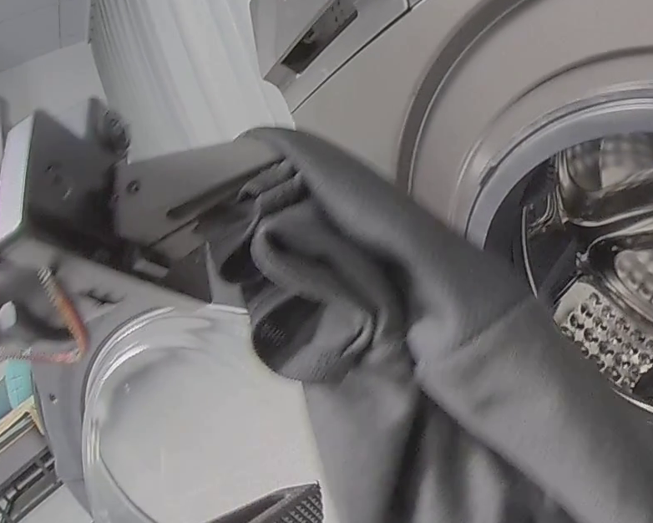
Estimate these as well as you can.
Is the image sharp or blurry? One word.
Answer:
Blurry
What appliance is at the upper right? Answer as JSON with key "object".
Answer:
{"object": "washing machine"}
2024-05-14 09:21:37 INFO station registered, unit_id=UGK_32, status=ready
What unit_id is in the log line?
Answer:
The unit_id in the log line is UGK_32.
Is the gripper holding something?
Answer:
Yes, the gripper is holding a piece of dark grey fabric.
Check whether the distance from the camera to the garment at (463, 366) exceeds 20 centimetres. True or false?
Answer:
false
